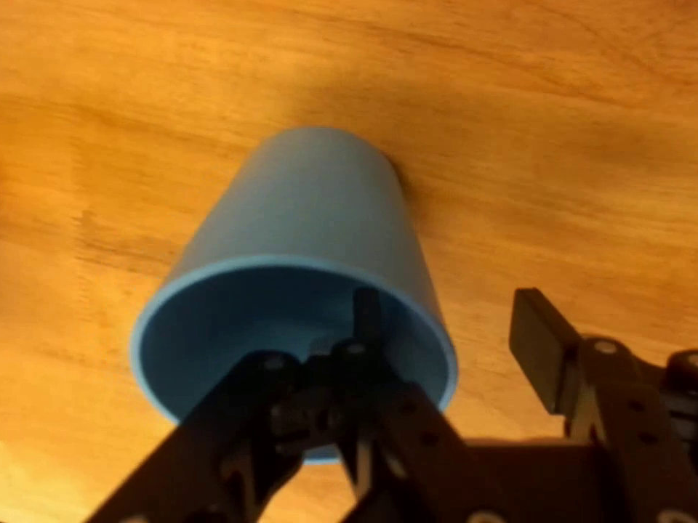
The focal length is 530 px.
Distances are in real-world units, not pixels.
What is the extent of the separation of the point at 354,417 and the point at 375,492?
0.023 m

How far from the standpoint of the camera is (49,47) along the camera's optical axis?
209 mm

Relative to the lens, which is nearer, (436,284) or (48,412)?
(436,284)

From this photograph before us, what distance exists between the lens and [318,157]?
162 mm

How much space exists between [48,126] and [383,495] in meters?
0.210

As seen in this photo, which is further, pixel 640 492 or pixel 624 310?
pixel 624 310

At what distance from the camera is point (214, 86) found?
0.645 ft

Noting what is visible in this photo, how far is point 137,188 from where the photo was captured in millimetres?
221

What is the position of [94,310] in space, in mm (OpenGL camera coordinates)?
(-119, -23, -252)

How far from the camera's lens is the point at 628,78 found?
0.161m

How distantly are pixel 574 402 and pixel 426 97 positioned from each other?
4.19 inches

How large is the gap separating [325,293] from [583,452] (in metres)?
0.116

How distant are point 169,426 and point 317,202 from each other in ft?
0.604

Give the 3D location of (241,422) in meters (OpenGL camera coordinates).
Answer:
(-0.019, -0.029, -0.097)

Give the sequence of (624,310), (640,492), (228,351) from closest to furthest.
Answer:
(640,492) < (228,351) < (624,310)

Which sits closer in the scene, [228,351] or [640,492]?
[640,492]

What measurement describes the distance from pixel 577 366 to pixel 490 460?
0.045 metres

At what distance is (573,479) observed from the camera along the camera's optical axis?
8.7 cm

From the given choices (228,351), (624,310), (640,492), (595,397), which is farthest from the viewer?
(624,310)

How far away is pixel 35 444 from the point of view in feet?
0.990

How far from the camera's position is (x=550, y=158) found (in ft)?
0.575

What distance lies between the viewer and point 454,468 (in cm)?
7.8

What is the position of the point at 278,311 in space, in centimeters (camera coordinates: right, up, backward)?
(-2.4, -1.7, -18.4)
